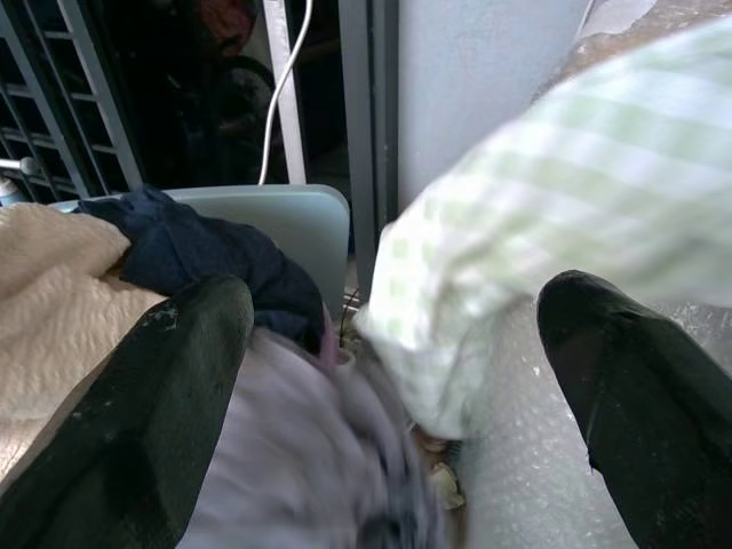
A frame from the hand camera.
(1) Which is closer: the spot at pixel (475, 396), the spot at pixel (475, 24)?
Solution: the spot at pixel (475, 396)
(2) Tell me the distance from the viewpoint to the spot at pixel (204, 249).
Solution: 35.1 centimetres
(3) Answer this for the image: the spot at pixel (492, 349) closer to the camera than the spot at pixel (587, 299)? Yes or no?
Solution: no
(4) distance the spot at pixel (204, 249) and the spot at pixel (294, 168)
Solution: 78.2 centimetres
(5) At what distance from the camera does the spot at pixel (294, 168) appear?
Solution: 109.7 centimetres
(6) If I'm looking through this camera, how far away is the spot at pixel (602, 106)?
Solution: 19.6 centimetres
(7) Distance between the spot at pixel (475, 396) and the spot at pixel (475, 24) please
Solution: 61.9 centimetres
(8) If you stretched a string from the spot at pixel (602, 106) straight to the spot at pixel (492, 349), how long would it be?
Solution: 16.1 centimetres
